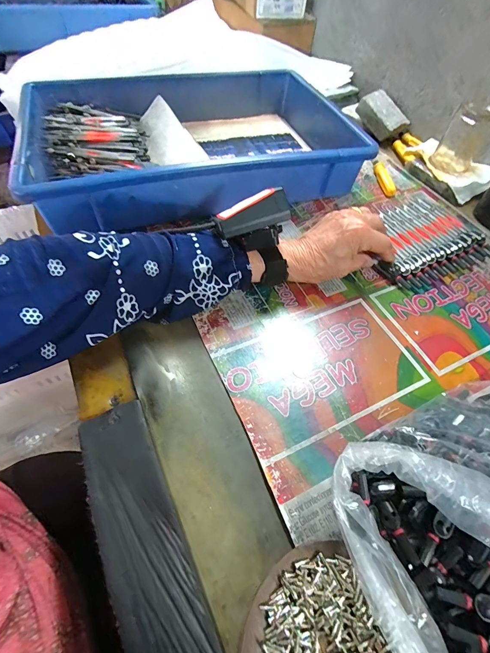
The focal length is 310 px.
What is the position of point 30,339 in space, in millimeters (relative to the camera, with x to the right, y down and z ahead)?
(-145, 9, 211)

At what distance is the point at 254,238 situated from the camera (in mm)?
284

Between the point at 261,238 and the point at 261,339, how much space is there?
0.322ft

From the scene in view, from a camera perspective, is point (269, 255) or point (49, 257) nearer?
point (49, 257)

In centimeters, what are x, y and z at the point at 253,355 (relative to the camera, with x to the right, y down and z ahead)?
(0.8, 2.7, 29.8)

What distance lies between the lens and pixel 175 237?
281mm

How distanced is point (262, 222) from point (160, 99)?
0.35 m

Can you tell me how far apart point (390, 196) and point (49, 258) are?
17.60 inches

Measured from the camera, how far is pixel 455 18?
42.7 cm

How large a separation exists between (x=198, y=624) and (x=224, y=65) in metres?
0.71

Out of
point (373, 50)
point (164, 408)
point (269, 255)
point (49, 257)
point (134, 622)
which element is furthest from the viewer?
point (373, 50)

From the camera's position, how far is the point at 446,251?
374 millimetres

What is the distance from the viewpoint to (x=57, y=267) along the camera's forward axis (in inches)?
8.90

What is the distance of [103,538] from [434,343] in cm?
32.9

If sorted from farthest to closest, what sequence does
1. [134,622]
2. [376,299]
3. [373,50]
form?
[373,50] → [376,299] → [134,622]

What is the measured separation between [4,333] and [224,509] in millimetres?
190

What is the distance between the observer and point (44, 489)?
36.1cm

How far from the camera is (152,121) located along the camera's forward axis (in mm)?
480

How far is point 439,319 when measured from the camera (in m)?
0.33

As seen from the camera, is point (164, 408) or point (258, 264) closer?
point (164, 408)

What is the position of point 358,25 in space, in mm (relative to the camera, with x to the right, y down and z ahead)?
(213, -565, 560)

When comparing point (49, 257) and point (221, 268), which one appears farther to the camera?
point (221, 268)

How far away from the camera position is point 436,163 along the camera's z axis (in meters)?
0.49
